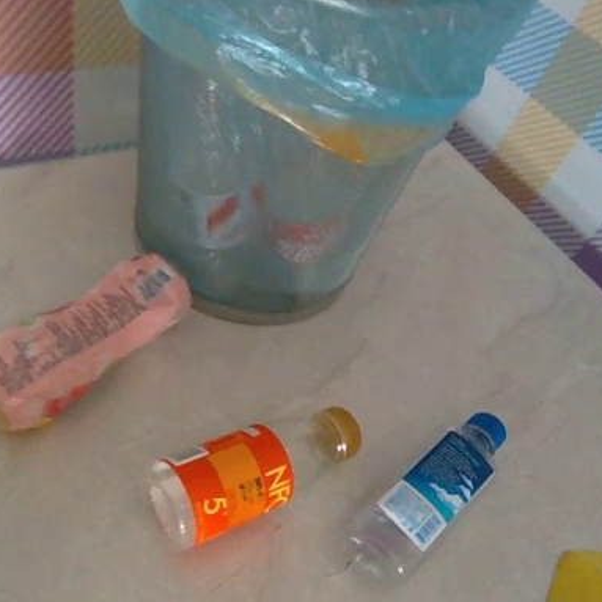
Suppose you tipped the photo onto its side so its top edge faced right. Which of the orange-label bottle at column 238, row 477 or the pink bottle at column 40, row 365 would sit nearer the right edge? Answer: The pink bottle
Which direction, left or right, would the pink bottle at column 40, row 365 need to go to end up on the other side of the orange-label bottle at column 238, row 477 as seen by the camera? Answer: Right
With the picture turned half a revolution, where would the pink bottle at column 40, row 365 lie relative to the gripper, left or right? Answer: Right
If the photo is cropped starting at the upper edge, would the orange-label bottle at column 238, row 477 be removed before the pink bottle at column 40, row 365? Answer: No
